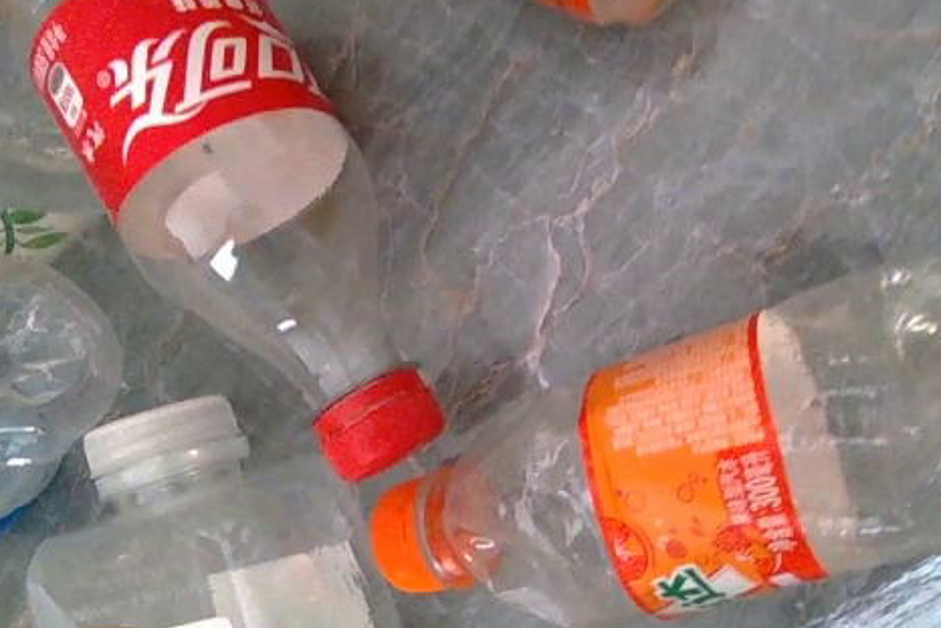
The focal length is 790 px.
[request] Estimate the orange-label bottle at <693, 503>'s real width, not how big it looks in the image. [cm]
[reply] 3.8 cm
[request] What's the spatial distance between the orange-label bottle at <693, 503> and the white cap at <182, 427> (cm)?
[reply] 14.0 cm
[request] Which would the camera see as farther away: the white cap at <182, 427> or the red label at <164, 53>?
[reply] the white cap
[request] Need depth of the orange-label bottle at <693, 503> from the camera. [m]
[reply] 0.151 m
